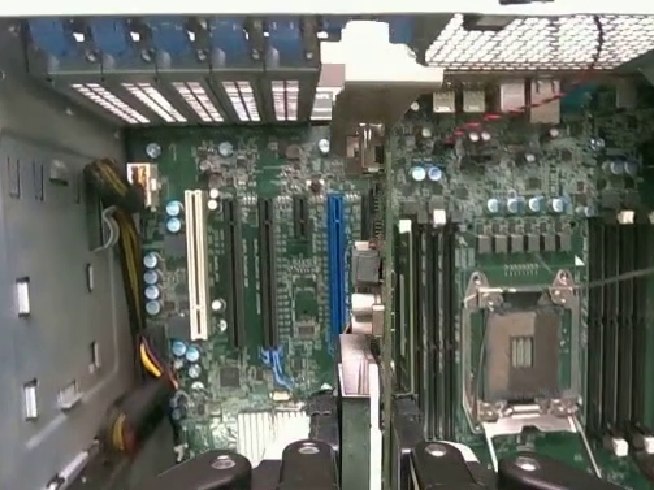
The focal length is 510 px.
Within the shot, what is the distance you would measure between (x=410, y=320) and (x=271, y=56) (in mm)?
180

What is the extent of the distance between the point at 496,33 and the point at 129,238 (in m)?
0.21

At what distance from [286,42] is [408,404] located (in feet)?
0.43

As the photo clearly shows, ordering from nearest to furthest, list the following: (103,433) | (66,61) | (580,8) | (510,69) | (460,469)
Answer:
(460,469)
(580,8)
(66,61)
(103,433)
(510,69)

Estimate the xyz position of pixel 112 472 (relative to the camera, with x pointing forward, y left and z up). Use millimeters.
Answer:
(217, 92, -98)

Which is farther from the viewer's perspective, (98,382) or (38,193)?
(98,382)

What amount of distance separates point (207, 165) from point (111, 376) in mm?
126

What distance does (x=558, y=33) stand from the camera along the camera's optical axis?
0.726 feet

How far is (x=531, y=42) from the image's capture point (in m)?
0.23

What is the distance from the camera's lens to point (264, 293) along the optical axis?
300 mm

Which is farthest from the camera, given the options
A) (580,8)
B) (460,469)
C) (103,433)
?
(103,433)

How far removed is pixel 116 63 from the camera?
0.19 metres

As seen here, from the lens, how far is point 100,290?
0.26 metres

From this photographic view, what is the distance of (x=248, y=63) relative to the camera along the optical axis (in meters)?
0.20

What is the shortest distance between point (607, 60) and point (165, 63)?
0.713 feet

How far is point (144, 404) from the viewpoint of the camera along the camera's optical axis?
9.59 inches

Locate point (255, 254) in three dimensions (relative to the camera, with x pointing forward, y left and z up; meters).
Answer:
(0.306, 0.043, -0.006)

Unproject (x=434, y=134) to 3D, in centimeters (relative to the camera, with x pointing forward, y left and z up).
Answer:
(30.9, -6.5, 6.6)

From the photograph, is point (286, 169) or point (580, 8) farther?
point (286, 169)

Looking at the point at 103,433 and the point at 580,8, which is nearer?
the point at 580,8

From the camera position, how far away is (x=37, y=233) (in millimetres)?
197

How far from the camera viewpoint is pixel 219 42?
0.18m

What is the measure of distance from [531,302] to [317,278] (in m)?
0.13
